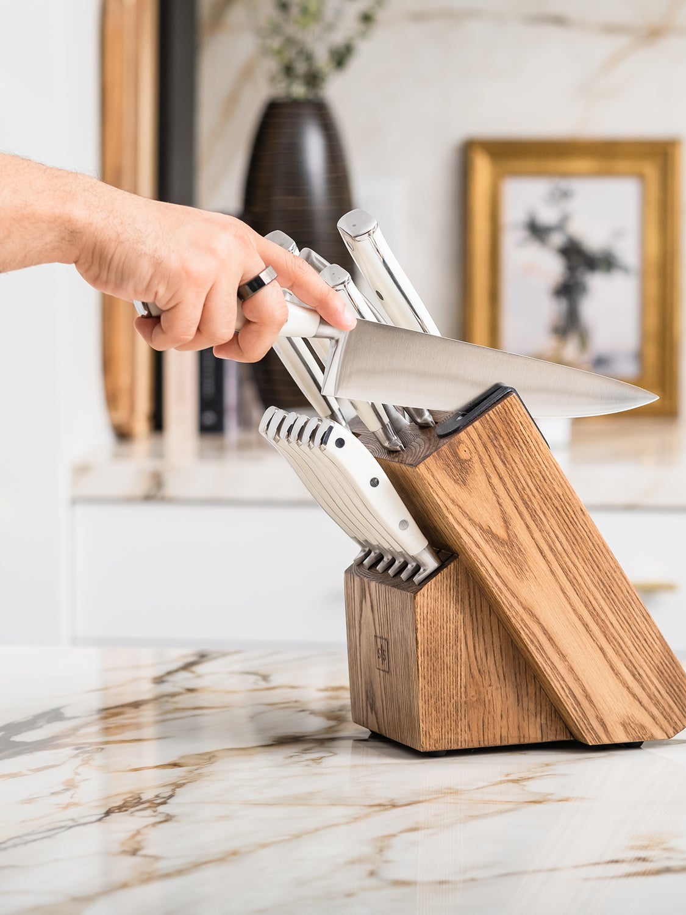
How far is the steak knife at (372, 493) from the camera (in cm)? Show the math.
Edge pixels: (310, 422), (420, 583)
Real span parallel to the image plane ~ 12.0 cm
Apparent span = sqrt((420 - 310)**2 + (583 - 422)**2) = 195 px
Focal length ~ 2100 px
Depth = focal length * real span / apparent span = 2100 * 12.0 / 195 = 129.2 cm
